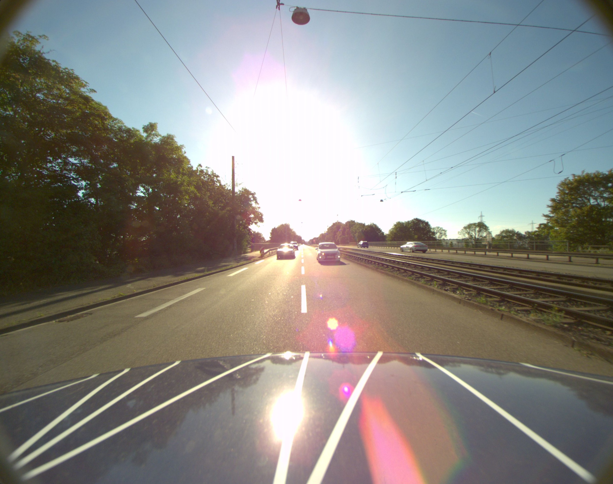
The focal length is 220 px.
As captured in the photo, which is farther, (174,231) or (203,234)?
(203,234)

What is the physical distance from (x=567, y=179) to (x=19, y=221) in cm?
3742

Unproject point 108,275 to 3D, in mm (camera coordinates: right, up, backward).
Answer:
(-8872, -1381, -9599)

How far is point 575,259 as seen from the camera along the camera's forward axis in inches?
655

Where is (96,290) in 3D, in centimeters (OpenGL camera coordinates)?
(-759, -166, -773)

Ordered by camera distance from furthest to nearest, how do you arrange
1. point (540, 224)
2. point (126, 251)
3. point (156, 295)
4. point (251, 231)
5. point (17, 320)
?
1. point (251, 231)
2. point (540, 224)
3. point (126, 251)
4. point (156, 295)
5. point (17, 320)

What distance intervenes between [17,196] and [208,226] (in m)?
11.7

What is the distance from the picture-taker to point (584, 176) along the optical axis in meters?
20.5

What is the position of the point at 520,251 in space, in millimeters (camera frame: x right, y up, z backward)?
(21125, -665, -21329)

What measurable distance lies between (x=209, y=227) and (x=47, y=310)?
13932mm

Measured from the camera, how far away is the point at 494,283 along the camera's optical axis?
24.6 feet

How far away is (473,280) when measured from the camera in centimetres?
761

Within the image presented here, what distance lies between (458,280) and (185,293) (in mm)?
10207

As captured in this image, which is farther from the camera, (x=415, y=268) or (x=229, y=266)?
(x=229, y=266)

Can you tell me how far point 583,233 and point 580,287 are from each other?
19056 millimetres

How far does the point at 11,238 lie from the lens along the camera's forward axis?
677 centimetres

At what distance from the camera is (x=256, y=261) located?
1856 centimetres

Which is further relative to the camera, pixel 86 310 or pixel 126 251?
pixel 126 251

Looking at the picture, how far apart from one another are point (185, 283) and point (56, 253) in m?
4.53

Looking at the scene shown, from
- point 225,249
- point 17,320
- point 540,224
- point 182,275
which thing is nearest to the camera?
point 17,320

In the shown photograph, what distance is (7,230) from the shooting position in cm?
667

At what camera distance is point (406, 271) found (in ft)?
36.3

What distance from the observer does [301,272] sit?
1204 centimetres
